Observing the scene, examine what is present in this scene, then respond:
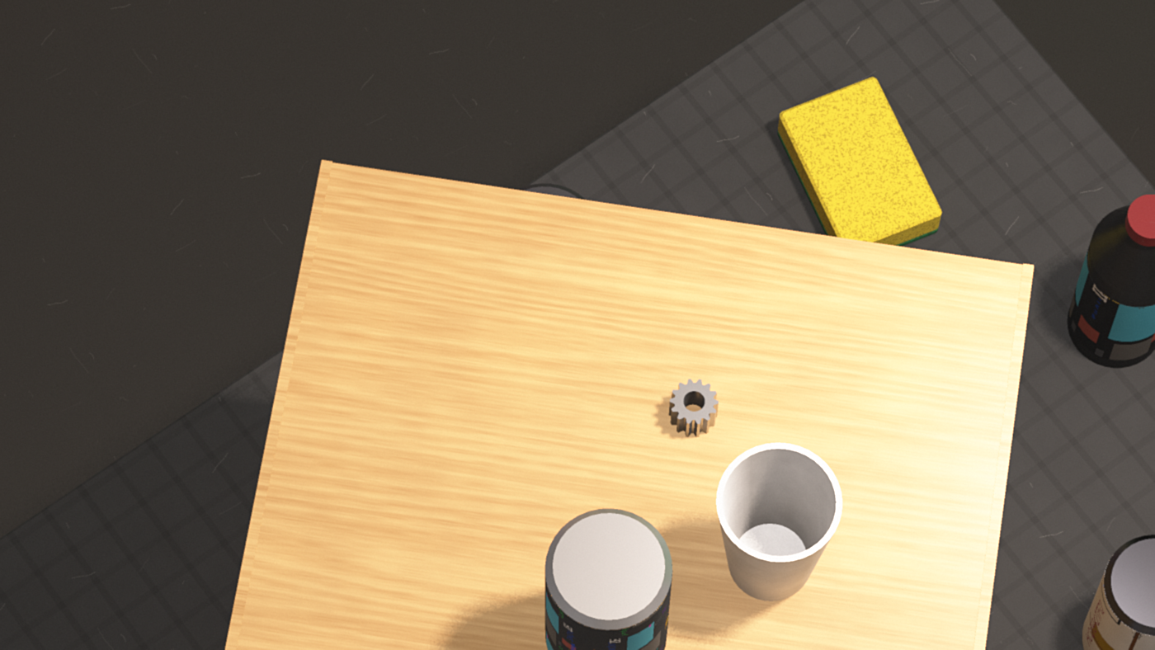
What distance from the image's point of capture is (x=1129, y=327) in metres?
2.692

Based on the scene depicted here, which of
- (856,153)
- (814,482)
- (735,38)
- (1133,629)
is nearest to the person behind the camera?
(814,482)

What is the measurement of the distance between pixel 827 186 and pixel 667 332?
0.473 metres

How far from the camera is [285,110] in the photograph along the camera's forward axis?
363.0 cm

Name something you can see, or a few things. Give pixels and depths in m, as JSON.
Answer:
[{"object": "can", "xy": [607, 584], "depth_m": 2.143}, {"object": "cup", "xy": [776, 518], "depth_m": 2.273}]

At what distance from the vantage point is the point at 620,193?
2806 mm

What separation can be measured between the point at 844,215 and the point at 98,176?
1030 mm

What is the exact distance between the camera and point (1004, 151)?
2819mm

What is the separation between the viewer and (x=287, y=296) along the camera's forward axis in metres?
3.566

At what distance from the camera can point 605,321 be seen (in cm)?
232.7

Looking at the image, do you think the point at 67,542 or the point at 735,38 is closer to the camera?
the point at 67,542

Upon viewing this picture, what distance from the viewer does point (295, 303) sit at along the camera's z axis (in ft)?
7.643

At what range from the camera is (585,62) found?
3.649m

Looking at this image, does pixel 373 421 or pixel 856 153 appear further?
pixel 856 153

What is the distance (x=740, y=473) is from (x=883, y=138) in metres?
0.628

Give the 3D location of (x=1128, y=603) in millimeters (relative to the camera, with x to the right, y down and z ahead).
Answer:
(341, 172, 2574)

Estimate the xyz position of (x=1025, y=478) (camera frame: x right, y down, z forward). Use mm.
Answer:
(295, 101, 2733)

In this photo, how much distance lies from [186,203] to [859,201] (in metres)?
0.982
